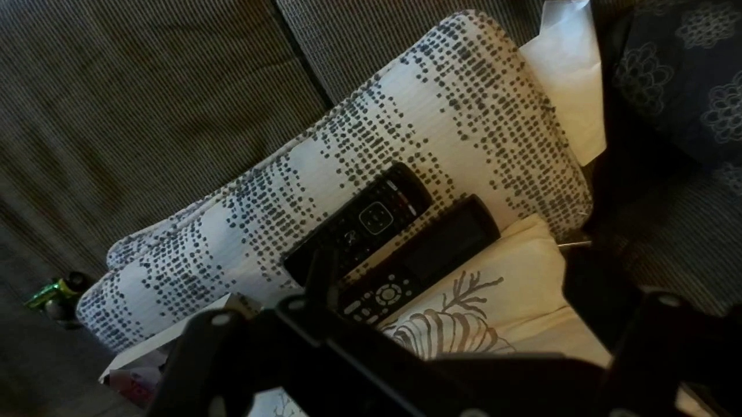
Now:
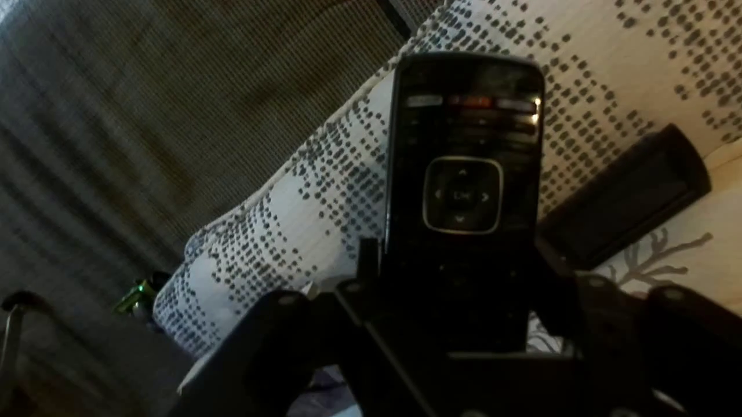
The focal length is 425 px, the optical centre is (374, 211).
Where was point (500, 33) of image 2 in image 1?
[384, 129]
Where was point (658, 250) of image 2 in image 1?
[472, 286]
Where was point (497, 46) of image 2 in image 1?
[382, 138]
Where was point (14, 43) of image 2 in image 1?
out of view
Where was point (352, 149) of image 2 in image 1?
[273, 194]
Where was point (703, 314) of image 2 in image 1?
on the gripper
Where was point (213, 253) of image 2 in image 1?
[145, 262]
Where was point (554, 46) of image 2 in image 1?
[417, 144]
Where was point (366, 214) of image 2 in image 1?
[279, 244]
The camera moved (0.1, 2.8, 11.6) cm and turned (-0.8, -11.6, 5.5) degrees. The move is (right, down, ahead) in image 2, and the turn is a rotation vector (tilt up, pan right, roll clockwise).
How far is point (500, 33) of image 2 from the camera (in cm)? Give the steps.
Match in image 1: (384, 129)
Lens distortion: small
With the camera's turn undone = (384, 129) rotated by (0.8, 11.6, -5.5) degrees = (463, 116)
Parallax in y = 116 − 33 = 83 px
Pixels from centre = 116 − 211 = -95 px
Depth = (focal length × move down − pixels from centre × move ahead) ÷ parallax = (425 × 2.8 − (-95) × 11.6) ÷ 83 = (1190 − (-1102)) ÷ 83 = 2292 ÷ 83 = 27.6 cm
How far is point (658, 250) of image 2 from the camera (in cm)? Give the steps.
Match in image 1: (472, 286)
Lens distortion: small
With the camera's turn undone = (472, 286) rotated by (0.8, 11.6, -5.5) degrees = (575, 270)
Parallax in x = 575 − 658 = -83 px
Pixels from centre = 575 − 374 = 201 px
Depth = (focal length × move right − pixels from centre × move ahead) ÷ parallax = (425 × 0.1 − 201 × 11.6) ÷ (-83) = (42.5 − 2331.6) ÷ (-83) = -2289.1 ÷ (-83) = 27.6 cm
